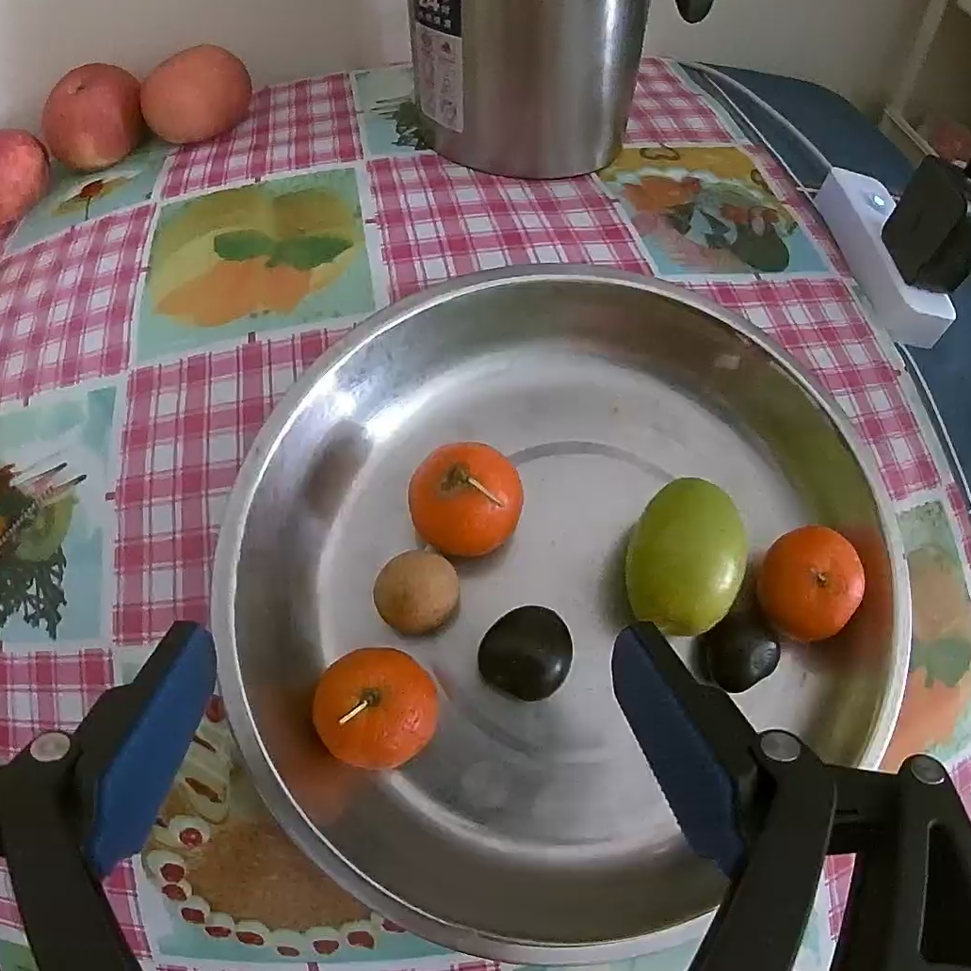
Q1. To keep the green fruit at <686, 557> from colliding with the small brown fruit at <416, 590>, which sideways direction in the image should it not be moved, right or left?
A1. left

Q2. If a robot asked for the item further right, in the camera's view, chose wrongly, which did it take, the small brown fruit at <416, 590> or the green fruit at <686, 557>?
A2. the small brown fruit

